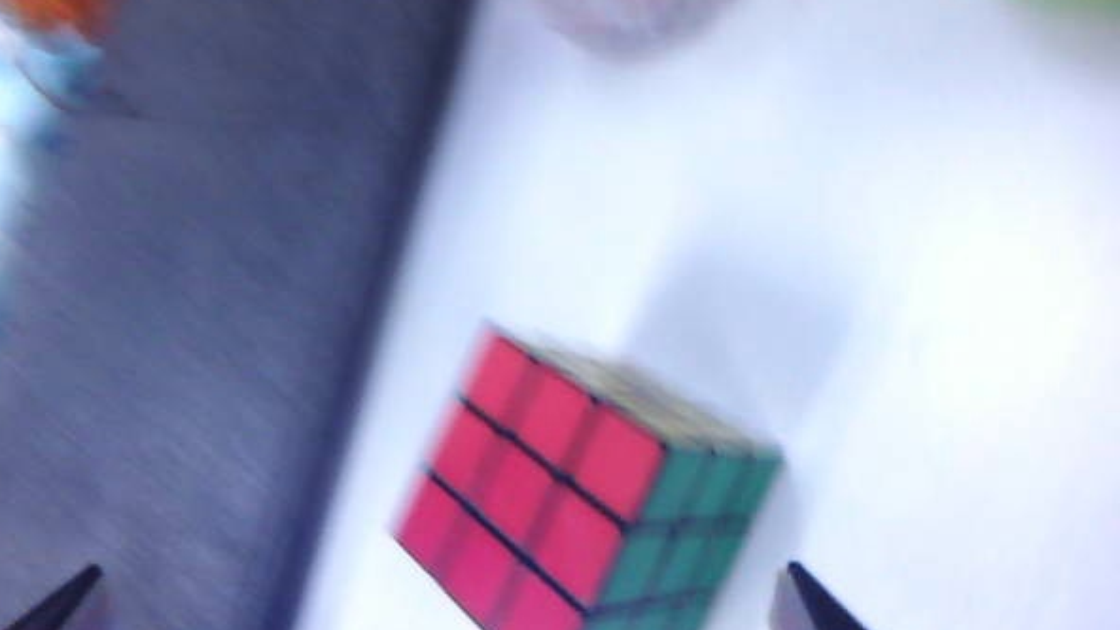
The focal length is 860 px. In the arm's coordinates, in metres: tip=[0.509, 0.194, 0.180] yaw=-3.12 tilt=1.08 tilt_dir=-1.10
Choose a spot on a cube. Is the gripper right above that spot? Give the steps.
Cube: at (583, 506)
Spot straight below the gripper: (873, 587)
Offset right in the image ≈ -0.040 m
Offset up in the image ≈ 0.014 m
Image right, in the arm's axes = (cos(yaw), sin(yaw)) = (cos(-3.12), sin(-3.12)) = (-1.000, -0.022)
Image up, in the arm's axes = (-sin(yaw), cos(yaw)) = (0.022, -1.000)
Move = offset right × image right + offset up × image up = -0.040 × (-1.000, -0.022) + 0.014 × (0.022, -1.000) = (0.040, -0.013) m
Target = tip + move = (0.509, 0.194) + (0.040, -0.013) = (0.549, 0.181) m
Distance to move = √(0.040² + (-0.013)²) = 0.042 m
Lined up (within 0.02 m)? 0.042 ≥ 0.02, so no
